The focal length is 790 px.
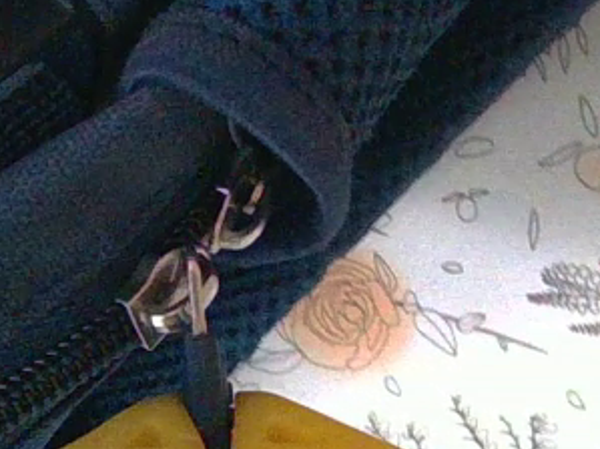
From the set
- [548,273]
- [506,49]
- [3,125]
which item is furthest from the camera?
[548,273]

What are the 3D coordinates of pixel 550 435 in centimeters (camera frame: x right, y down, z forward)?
(5.1, 4.3, 17.5)

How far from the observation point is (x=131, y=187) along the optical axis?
92 millimetres

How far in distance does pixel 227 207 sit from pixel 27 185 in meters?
0.024

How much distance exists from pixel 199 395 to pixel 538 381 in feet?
0.356

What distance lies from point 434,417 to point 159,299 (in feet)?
0.347

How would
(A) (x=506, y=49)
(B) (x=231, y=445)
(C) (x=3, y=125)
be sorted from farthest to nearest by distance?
(A) (x=506, y=49) > (C) (x=3, y=125) > (B) (x=231, y=445)

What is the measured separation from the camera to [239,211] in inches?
3.82

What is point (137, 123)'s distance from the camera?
92 mm

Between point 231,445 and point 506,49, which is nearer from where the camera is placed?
point 231,445

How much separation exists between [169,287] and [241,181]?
16mm

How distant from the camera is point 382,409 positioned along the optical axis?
0.185 m

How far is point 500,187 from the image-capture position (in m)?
0.180

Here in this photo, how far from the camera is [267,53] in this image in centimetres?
9.1

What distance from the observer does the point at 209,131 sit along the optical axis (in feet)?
0.315

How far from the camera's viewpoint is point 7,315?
8.8cm

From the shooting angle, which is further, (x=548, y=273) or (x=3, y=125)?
(x=548, y=273)

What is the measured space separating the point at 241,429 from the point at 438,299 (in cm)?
10.6

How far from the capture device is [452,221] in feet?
0.598

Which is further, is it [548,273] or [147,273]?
[548,273]

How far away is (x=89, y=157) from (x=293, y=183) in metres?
0.025

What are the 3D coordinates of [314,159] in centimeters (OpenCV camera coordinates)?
(0.1, -0.8, 9.3)

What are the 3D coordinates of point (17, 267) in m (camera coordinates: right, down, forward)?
(-0.032, 0.005, 0.088)
